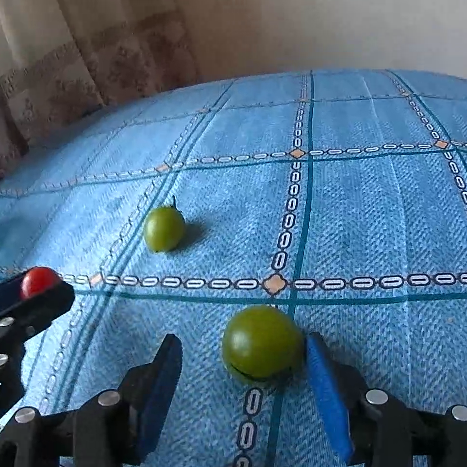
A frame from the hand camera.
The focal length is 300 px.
Kindly provide the distance between the small green tomato at (163, 226) and the blue checked cloth at (406, 213). (Unit: centimeters) Roughly 15.4cm
Tell me if the small green tomato at (163, 226) would slide into a 7cm opening without touching the sides. True or false? True
